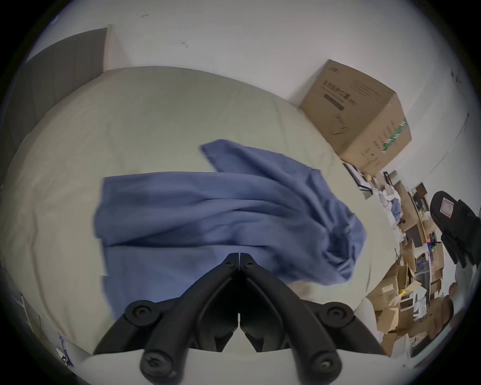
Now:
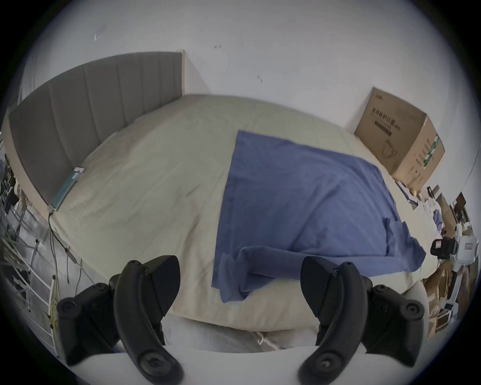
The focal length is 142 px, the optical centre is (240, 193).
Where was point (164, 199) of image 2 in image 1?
out of view
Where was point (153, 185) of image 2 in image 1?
out of view
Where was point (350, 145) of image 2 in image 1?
[282, 116]
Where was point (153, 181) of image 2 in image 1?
out of view
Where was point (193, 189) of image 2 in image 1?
out of view
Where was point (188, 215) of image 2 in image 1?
out of view
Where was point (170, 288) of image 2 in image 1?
on the gripper
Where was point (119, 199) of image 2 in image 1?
out of view
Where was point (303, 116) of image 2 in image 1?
[229, 83]
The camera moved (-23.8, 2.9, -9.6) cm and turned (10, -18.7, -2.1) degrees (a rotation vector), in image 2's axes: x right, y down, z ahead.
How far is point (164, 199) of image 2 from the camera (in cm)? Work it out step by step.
Same point in image 1: out of view, so can't triangulate
Depth by eye ≈ 24.1 cm
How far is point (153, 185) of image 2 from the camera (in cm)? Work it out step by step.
Same point in image 1: out of view, so can't triangulate
Depth by eye ≈ 26.0 cm
